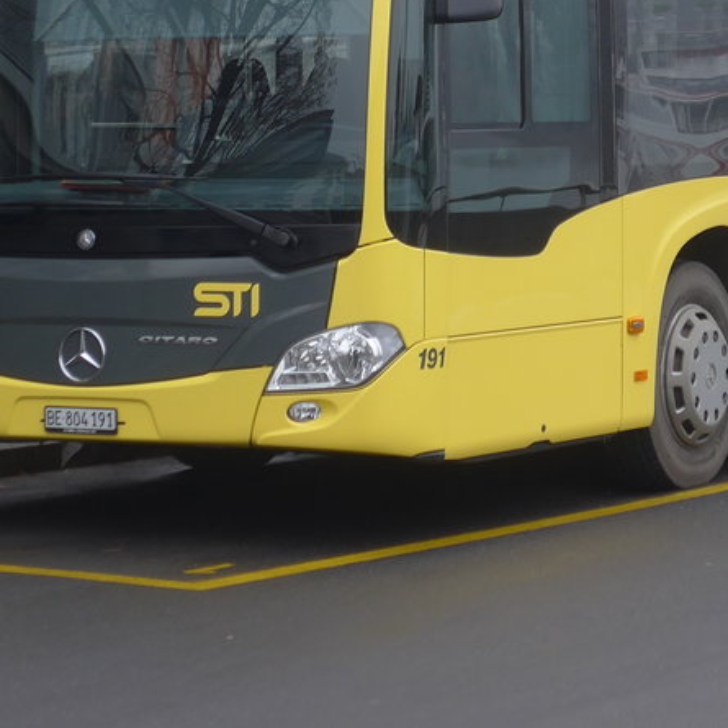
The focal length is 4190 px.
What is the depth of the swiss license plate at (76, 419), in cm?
1506.2
